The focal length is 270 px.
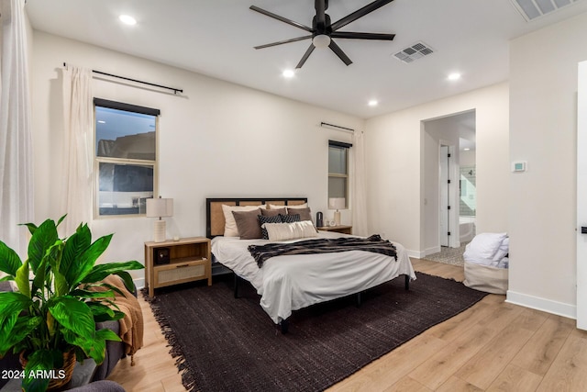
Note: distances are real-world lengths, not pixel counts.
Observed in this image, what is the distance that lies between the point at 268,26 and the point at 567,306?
413 cm

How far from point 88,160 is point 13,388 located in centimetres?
258

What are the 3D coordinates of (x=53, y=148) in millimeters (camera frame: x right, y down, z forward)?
(-2647, -526, 2975)

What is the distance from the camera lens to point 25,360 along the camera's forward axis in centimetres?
102

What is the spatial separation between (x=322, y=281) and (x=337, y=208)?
9.53 ft

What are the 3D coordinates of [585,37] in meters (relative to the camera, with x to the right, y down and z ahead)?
(2.80, -1.52, 2.58)

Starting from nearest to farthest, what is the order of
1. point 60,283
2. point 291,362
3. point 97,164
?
1. point 60,283
2. point 291,362
3. point 97,164

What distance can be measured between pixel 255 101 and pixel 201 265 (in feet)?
9.02

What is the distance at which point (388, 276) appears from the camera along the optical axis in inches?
120

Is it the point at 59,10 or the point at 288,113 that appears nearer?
the point at 59,10

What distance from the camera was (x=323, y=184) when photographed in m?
5.45

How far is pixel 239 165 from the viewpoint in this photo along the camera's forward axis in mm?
4340

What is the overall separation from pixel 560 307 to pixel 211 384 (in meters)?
3.35

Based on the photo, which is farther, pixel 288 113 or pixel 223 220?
pixel 288 113

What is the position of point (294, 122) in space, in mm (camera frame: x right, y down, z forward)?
(26, -1371, 5035)

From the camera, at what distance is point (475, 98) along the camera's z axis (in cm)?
445

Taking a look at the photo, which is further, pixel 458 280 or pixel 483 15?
pixel 458 280

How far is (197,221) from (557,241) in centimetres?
423

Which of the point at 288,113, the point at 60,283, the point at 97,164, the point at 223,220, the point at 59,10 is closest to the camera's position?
the point at 60,283

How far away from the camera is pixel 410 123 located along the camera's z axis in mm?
5348

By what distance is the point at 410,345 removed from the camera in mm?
2182

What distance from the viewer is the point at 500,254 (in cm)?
337

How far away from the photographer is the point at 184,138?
12.5 feet
